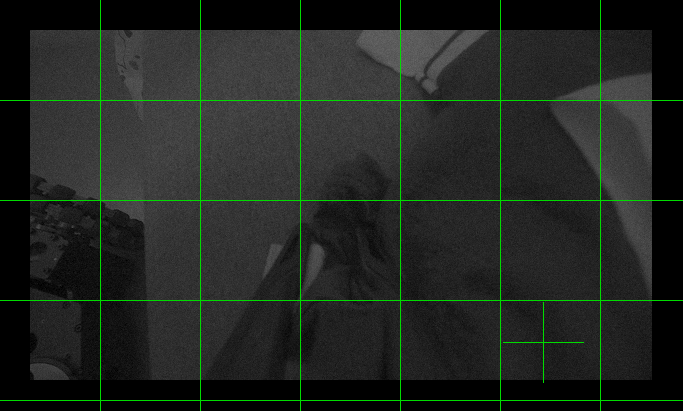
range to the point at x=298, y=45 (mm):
163
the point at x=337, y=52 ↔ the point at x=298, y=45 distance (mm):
32
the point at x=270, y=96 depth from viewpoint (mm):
149
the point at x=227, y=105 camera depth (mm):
153
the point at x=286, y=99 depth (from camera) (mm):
146
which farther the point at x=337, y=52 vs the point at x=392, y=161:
point at x=337, y=52
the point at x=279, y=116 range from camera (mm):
143
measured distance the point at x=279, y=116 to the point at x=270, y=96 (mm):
18
